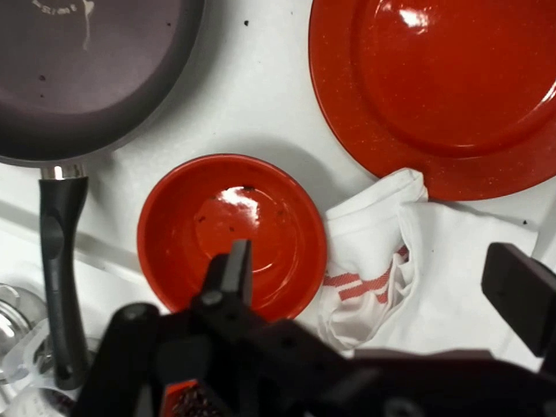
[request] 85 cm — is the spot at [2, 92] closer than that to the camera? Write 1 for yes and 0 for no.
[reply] 1
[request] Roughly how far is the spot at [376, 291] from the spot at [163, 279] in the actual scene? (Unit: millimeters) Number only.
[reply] 192
